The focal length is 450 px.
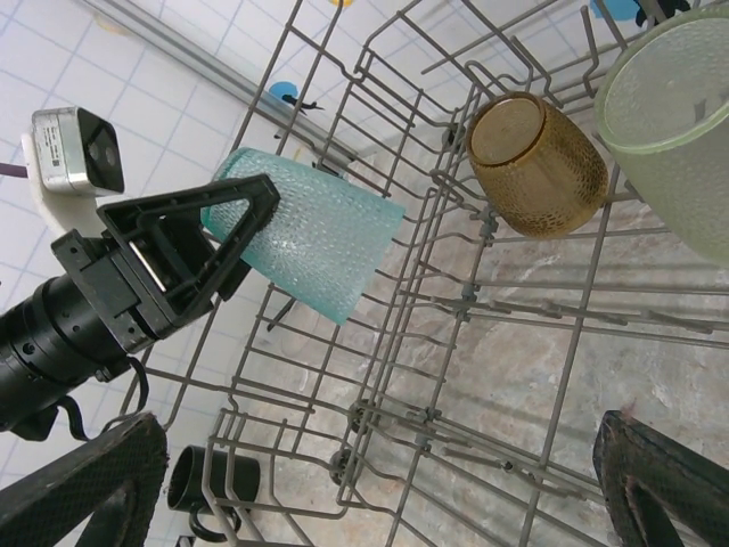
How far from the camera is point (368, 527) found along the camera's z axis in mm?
414

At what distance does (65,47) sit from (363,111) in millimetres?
444

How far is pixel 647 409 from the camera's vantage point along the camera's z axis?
26.9cm

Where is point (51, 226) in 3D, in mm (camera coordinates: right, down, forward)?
(-163, -25, 226)

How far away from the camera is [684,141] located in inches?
6.18

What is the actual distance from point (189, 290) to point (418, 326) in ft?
0.981

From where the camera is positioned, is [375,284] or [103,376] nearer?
[103,376]

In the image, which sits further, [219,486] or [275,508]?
[219,486]

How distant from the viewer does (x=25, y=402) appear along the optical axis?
0.237m

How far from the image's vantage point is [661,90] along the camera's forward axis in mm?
170

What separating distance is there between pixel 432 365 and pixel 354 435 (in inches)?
4.58

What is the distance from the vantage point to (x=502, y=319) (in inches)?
14.96

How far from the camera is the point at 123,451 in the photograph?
0.080 m

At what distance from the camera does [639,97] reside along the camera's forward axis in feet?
0.581

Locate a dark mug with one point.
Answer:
(215, 484)

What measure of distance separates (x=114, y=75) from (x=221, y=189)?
0.613 metres

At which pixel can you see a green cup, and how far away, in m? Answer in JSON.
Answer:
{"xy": [672, 127], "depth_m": 0.161}

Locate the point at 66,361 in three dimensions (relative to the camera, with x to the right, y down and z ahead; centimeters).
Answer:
(-16.0, 4.6, 23.4)

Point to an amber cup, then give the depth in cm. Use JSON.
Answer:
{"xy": [535, 160], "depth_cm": 24.6}

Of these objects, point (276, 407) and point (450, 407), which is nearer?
point (450, 407)

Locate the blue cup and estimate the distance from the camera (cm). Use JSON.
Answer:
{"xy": [310, 244], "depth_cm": 22.9}
